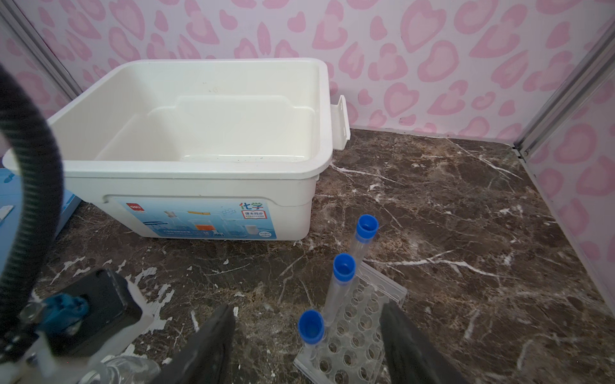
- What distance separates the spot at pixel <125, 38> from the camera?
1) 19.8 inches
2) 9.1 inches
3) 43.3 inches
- 1
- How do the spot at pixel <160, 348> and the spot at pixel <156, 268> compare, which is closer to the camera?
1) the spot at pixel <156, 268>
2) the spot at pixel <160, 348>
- 2
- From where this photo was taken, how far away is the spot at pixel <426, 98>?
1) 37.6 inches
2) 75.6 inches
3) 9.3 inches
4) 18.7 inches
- 4
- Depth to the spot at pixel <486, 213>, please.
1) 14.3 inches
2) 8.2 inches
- 1
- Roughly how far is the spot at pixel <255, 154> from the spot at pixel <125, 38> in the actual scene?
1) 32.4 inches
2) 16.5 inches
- 2
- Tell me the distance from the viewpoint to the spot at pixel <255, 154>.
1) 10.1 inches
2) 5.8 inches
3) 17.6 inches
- 3
